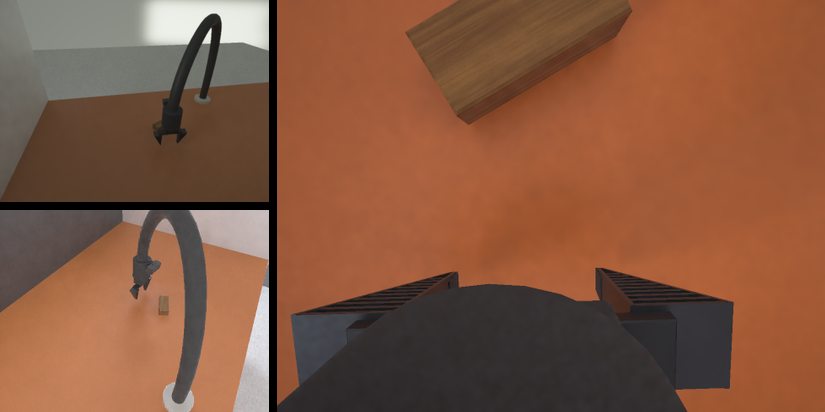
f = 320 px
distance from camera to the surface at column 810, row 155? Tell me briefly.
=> Looking through the camera, the surface at column 810, row 155 is about 17 cm away.
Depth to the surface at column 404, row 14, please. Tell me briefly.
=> The surface at column 404, row 14 sits 15 cm from the camera.
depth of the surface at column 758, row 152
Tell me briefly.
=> The distance between the lens and the surface at column 758, row 152 is 17 cm.
